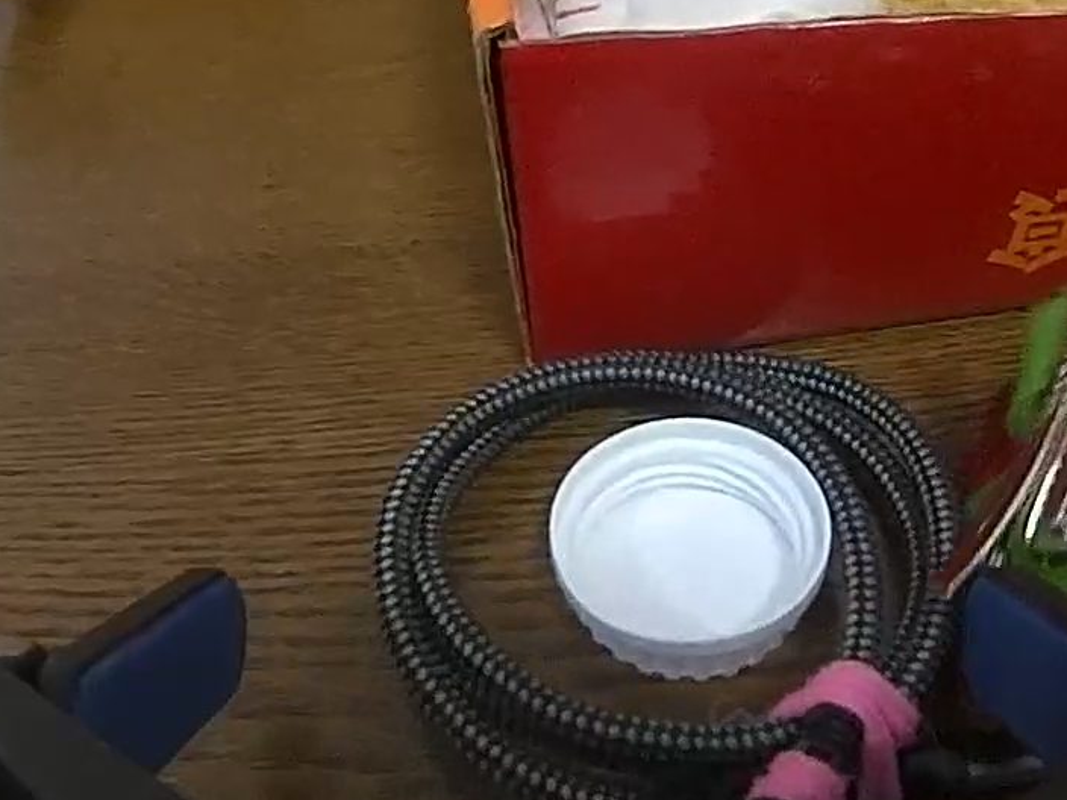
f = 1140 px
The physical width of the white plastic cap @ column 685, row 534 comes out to 0.040 m.
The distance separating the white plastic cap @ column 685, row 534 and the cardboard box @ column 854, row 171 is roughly 0.065 m.
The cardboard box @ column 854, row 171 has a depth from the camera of 0.182 m.
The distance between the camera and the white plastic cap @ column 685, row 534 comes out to 0.163 m.
